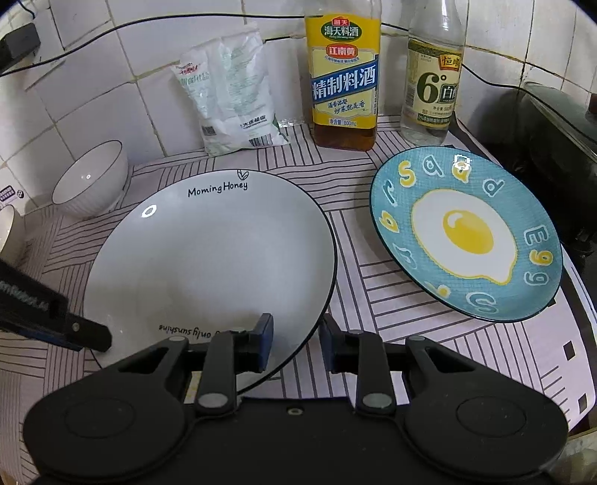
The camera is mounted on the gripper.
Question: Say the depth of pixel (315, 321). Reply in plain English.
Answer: Depth: 5.6 inches.

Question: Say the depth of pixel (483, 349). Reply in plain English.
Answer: Depth: 6.6 inches.

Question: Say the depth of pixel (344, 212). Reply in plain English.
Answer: Depth: 10.0 inches.

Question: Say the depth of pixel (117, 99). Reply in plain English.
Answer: Depth: 10.6 inches.

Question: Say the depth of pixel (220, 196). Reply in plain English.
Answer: Depth: 9.9 inches.

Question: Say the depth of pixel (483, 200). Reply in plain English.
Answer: Depth: 9.7 inches.

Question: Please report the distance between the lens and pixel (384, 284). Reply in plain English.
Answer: Estimated at 8.3 inches.

